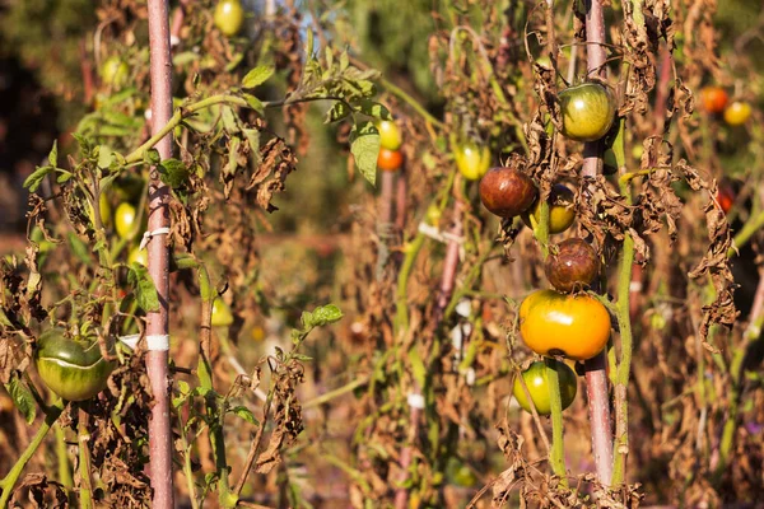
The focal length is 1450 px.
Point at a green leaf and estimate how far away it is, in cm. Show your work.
Pixel: (366, 149)
Endpoints: (363, 122), (372, 185)
Size in pixels = √((372 − 363)² + (185 − 122)²) = 64 px
Actual size ≈ 5.5 cm
Depth = focal length × actual size ÷ size in pixels = 1450 × 5.5 ÷ 64 = 124.6 cm
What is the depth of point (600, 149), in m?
1.217
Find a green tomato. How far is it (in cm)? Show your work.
Pixel: (71, 365)
Endpoints: (37, 342), (105, 387)
Size in pixels = √((105 − 37)² + (387 − 342)²) = 82 px
Actual size ≈ 6.6 cm
Depth = focal length × actual size ÷ size in pixels = 1450 × 6.6 ÷ 82 = 116.7 cm
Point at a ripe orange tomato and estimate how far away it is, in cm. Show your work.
Pixel: (564, 325)
Endpoints: (520, 316), (609, 334)
Size in pixels = √((609 − 520)² + (334 − 316)²) = 91 px
Actual size ≈ 7.2 cm
Depth = focal length × actual size ÷ size in pixels = 1450 × 7.2 ÷ 91 = 114.7 cm
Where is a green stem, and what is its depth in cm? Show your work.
Pixel: (555, 423)
Endpoints: (551, 359), (563, 485)
Size in pixels = √((563 − 551)² + (485 − 359)²) = 127 px
Actual size ≈ 10.3 cm
Depth = focal length × actual size ÷ size in pixels = 1450 × 10.3 ÷ 127 = 117.6 cm
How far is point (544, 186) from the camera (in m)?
1.179
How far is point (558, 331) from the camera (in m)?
1.156
